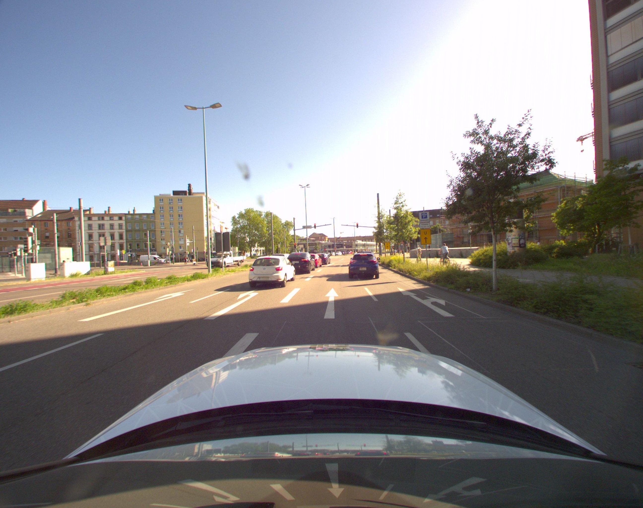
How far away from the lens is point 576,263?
1337 centimetres

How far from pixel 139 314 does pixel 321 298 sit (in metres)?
5.12

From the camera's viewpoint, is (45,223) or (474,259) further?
(45,223)

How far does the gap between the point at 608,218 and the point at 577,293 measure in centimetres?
1261

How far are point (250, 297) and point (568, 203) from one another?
3239 centimetres

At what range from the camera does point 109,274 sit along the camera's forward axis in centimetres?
2124

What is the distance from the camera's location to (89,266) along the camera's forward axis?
20.9m

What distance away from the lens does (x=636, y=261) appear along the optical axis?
9.82 meters

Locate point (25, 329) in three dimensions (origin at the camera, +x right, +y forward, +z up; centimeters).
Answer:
(-636, 509, -162)

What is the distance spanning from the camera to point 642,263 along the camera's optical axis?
9361 millimetres

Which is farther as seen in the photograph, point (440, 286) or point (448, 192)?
point (440, 286)

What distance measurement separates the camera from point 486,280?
9122 millimetres

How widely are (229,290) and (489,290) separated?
9.99 meters

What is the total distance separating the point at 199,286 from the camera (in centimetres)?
1167

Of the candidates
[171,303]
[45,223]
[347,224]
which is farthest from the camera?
[45,223]

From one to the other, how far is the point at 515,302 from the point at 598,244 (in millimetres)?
27730

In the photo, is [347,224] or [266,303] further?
[347,224]

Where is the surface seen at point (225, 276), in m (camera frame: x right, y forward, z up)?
(-6.95, 16.69, -1.64)

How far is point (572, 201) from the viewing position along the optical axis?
21996 millimetres

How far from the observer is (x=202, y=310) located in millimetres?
6636

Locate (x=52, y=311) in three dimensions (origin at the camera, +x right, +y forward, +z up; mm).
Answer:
(-7444, 6544, -1574)

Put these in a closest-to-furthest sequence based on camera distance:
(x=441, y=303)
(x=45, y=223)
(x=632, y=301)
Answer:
(x=632, y=301)
(x=441, y=303)
(x=45, y=223)

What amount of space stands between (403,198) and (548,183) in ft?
113
